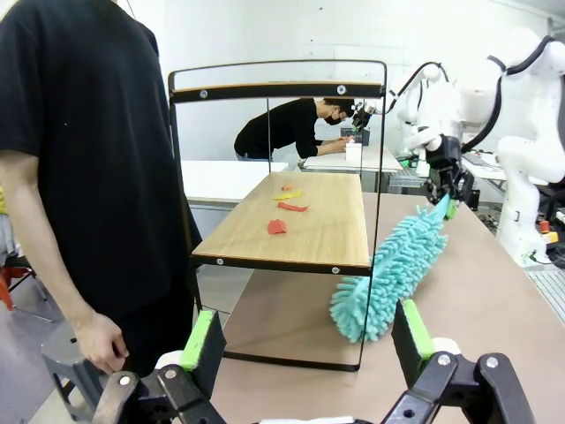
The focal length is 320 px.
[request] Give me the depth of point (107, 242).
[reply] Around 17.4 inches
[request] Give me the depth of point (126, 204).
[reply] Around 18.3 inches
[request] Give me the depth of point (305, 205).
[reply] Around 19.3 inches
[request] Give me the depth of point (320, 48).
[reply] Around 122.6 inches
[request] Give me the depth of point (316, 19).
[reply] Around 118.3 inches
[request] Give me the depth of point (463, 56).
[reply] Around 111.7 inches
